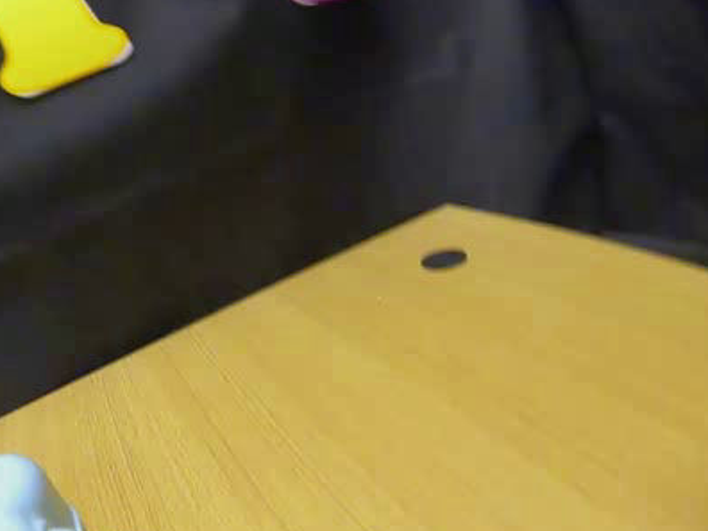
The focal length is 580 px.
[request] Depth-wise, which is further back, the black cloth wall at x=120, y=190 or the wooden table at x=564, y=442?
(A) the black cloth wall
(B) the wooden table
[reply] A
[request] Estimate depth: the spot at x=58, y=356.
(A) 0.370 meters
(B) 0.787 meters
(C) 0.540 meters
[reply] C
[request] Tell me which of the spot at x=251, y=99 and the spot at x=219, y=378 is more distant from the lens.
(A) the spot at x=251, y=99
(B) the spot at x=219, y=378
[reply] A
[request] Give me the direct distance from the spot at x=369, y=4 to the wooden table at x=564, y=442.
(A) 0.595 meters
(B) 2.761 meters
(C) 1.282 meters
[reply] A
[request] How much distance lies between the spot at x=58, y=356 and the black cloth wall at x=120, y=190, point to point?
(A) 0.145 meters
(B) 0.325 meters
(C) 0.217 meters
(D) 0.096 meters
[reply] C
